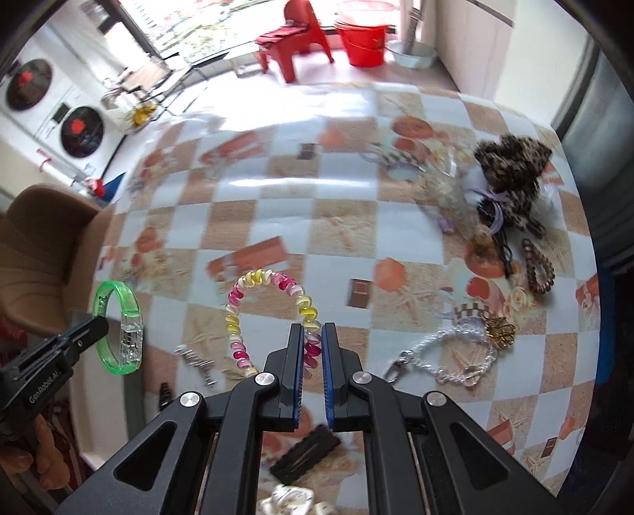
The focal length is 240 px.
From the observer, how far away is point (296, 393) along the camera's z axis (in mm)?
71

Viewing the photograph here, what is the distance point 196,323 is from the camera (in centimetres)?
24.3

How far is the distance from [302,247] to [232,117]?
264mm

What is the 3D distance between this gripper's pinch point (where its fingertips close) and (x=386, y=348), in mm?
98

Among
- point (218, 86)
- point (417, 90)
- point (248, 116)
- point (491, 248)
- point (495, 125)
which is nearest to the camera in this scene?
point (491, 248)

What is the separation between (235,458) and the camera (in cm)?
4.0

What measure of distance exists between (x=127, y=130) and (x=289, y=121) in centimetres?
252.9

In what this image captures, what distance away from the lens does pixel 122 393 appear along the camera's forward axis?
0.234 metres

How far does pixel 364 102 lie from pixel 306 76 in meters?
1.361

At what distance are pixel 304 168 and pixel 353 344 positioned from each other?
7.73 inches

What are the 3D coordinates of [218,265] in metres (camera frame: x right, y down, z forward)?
(-0.101, -0.006, 0.256)

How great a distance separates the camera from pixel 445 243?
0.209 meters

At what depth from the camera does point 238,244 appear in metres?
0.257

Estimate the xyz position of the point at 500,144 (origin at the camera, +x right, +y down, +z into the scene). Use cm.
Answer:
(20.7, -13.8, 17.8)

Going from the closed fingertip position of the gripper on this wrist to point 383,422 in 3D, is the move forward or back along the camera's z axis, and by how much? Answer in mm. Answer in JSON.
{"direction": "back", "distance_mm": 77}

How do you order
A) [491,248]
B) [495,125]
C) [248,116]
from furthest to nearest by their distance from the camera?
[248,116], [495,125], [491,248]

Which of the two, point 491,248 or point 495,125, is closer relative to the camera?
point 491,248

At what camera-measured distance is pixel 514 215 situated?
0.568 ft

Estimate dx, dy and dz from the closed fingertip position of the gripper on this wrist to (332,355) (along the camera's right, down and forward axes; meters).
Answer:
(0.007, -0.004, -0.039)

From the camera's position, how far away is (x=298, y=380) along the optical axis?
77 mm

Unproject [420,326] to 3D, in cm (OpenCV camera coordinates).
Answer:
(9.6, 4.9, 19.5)

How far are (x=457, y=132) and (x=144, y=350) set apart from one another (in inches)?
19.16

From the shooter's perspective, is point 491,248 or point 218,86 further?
point 218,86

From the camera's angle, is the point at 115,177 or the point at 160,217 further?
the point at 115,177

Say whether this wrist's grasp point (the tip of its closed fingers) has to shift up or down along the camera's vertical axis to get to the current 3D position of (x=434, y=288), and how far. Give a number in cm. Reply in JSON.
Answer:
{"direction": "up", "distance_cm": 2.0}

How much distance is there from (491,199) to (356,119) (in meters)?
0.189

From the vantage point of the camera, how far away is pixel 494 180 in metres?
0.192
